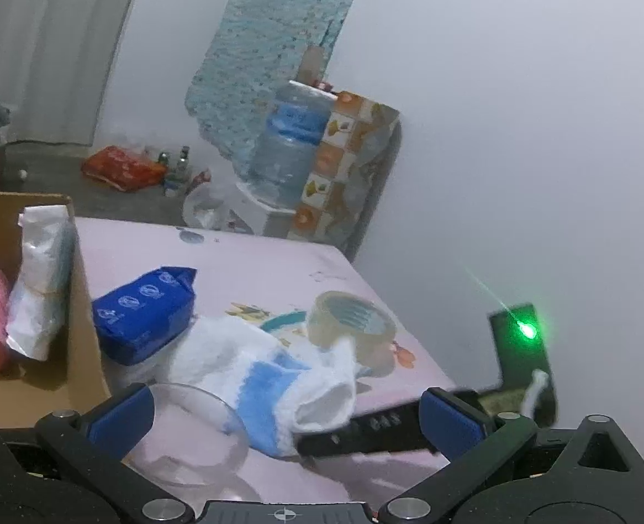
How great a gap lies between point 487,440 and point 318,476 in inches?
10.15

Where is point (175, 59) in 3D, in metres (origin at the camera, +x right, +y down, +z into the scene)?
(-0.907, -1.322, 2.334)

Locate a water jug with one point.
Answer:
(291, 144)

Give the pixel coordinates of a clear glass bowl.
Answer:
(197, 436)

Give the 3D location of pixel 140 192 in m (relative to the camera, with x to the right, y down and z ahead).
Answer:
(-0.943, -0.379, 2.007)

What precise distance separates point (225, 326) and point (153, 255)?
23.7 cm

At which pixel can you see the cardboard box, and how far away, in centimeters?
(86, 304), 21.4 centimeters

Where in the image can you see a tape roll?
[352,326]

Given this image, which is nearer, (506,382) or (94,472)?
(94,472)

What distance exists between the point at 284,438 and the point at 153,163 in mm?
2267

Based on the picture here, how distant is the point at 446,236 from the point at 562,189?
1.139ft

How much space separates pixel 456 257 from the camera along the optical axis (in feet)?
3.390

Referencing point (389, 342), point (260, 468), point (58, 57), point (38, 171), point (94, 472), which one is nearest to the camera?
point (94, 472)

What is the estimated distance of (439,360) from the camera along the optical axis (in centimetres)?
105.3

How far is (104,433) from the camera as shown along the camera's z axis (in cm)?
8.9

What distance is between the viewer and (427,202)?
43.90 inches

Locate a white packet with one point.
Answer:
(40,282)

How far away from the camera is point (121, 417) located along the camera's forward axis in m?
0.098

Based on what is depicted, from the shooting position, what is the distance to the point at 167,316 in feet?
0.986

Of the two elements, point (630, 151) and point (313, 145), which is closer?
point (630, 151)

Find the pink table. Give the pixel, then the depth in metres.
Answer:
[230, 265], 0.575 metres

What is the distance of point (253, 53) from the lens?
1910mm

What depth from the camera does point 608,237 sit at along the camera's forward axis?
0.716 metres
